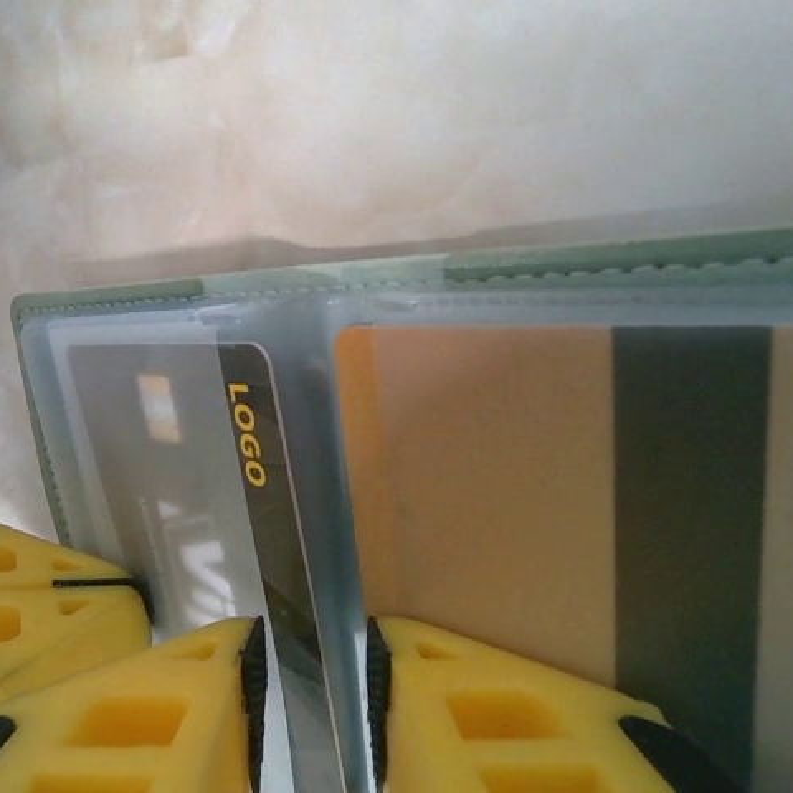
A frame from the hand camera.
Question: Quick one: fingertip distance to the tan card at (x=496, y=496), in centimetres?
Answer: 3.7

